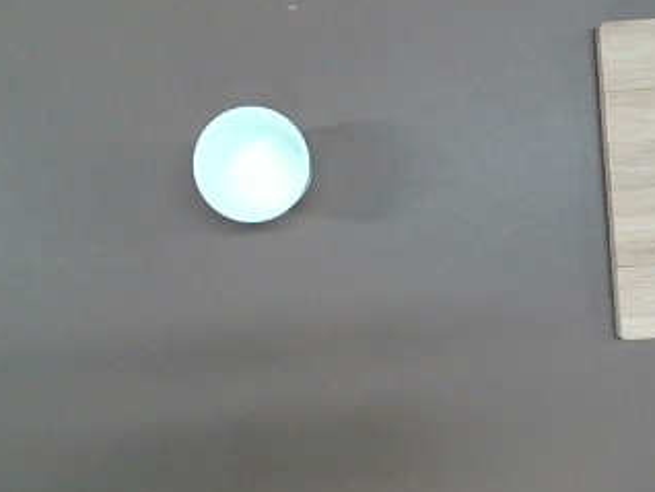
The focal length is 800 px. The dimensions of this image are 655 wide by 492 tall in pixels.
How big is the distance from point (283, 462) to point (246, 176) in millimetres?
223

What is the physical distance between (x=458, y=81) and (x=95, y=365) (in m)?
0.350

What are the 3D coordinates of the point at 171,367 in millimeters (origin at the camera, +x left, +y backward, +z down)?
(115, -632, 92)

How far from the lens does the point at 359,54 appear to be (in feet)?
1.987

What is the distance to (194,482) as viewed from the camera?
2.072 ft

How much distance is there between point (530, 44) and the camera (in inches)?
23.07

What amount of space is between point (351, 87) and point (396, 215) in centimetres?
10.2

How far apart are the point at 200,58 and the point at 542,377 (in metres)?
0.354

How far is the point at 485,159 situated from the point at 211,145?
0.199 metres

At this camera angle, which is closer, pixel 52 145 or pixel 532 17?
pixel 532 17

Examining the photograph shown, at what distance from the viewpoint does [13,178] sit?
2.121ft

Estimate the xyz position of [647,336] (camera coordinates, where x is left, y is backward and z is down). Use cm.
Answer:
(-23.8, -56.6, 6.8)

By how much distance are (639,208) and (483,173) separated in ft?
0.393

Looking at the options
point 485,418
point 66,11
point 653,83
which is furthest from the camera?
point 66,11

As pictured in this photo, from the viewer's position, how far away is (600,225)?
22.88 inches

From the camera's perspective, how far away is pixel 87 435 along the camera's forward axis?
0.643 meters

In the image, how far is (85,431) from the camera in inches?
25.31

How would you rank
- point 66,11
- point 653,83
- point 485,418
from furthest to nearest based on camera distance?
point 66,11 → point 485,418 → point 653,83

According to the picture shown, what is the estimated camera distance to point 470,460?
600 millimetres

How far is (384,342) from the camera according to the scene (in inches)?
23.95

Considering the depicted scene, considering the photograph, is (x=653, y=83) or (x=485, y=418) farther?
(x=485, y=418)

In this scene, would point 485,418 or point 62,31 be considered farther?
point 62,31

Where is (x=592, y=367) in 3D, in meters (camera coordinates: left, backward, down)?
(-0.201, -0.585, 0.093)
